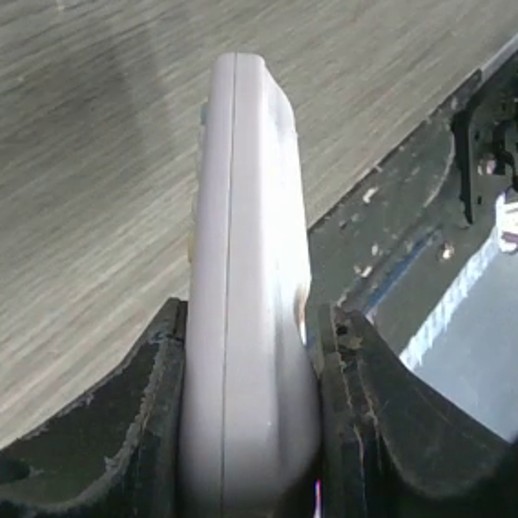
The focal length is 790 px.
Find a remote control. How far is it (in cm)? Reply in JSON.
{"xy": [247, 219], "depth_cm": 14.0}
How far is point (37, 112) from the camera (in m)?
0.198
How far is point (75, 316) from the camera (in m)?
0.220
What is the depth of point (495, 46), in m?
0.453
